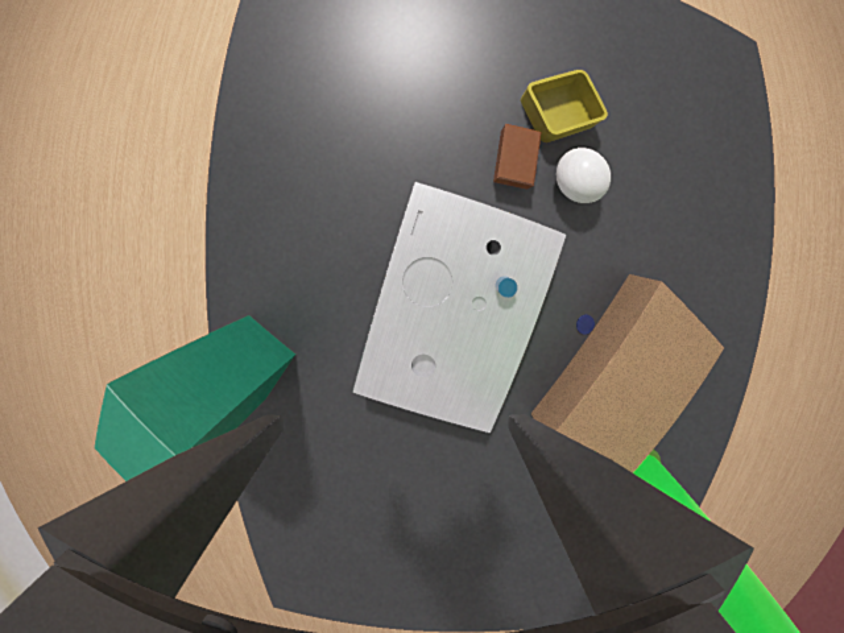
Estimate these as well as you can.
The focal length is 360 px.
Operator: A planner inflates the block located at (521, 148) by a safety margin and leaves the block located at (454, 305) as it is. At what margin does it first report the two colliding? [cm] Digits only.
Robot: 3.2
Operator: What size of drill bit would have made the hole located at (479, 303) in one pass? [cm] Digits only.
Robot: 1.3
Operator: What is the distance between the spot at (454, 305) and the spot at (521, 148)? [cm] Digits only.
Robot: 16.8
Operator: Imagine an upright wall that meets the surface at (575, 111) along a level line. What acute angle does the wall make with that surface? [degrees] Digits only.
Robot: 90
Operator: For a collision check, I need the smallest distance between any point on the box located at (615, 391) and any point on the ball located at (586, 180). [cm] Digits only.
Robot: 9.7
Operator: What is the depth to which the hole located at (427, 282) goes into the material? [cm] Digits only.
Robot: 0.3
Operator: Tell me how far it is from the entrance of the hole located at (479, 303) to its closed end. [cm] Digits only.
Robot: 0.4
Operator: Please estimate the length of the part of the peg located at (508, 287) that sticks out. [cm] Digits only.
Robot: 1.6
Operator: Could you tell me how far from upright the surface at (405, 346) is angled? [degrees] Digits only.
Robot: 90
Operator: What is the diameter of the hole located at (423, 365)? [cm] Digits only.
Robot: 2.3
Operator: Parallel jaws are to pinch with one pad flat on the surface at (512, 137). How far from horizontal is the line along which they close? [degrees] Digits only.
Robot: 89
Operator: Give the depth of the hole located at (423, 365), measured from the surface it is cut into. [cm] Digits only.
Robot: 1.2
